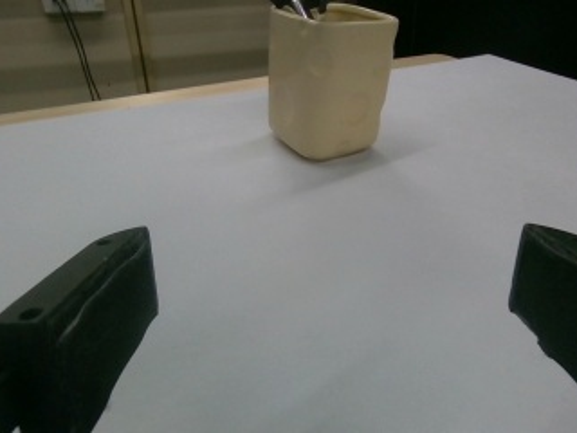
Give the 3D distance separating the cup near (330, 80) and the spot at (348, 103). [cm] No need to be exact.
3 cm
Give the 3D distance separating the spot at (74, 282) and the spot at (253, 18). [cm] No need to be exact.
167 cm
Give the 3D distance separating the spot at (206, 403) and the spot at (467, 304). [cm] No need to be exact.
14 cm
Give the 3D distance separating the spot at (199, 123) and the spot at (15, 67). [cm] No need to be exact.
113 cm
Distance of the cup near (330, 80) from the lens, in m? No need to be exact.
0.28 m
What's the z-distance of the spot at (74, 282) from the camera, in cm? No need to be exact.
7 cm
